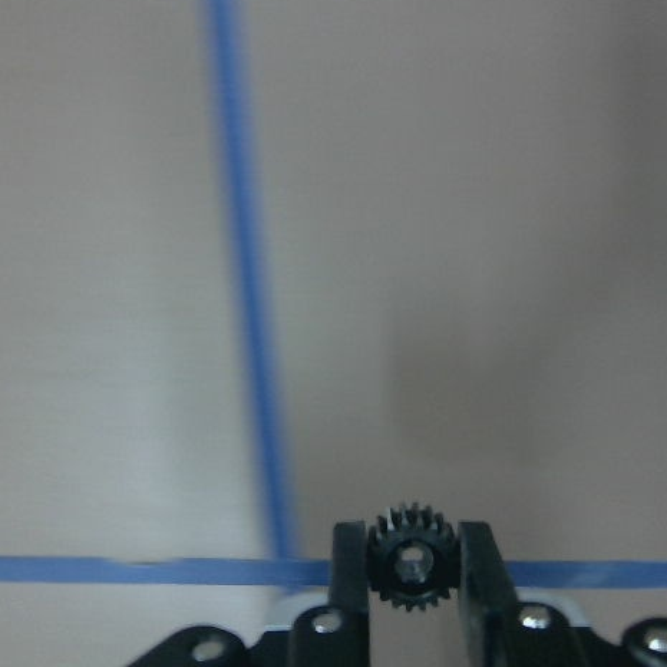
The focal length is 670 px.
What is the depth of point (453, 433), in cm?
22.5
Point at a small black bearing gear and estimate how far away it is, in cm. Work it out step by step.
Pixel: (415, 558)
Endpoints: (413, 504), (413, 606)
Size in pixels = 606 - 504 = 102 px
Physical size ≈ 2.2 cm
Distance = focal length * physical size / size in pixels = 670 * 2.2 / 102 = 14.5 cm
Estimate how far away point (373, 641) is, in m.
0.108
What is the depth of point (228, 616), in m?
0.240
